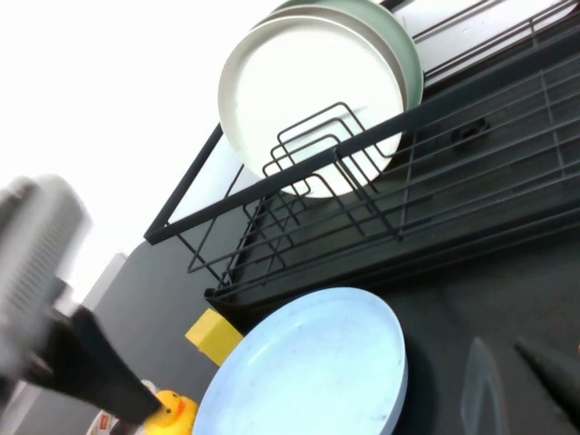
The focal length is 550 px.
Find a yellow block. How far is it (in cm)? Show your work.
Position in the image: (213, 333)
Endpoints: (201, 351), (227, 322)
Span in pixels = sqrt((227 - 201)^2 + (351 - 322)^2) = 39 px
True span ≈ 3.6 cm
Distance from the camera = focal length * true span / span in pixels = 550 * 3.6 / 39 = 50.8 cm
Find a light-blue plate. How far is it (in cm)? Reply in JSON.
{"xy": [308, 372], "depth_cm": 44.2}
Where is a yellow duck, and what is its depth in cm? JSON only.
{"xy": [171, 411], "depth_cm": 47.0}
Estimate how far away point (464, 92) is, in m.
0.345
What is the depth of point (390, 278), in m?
0.467
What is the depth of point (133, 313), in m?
0.696
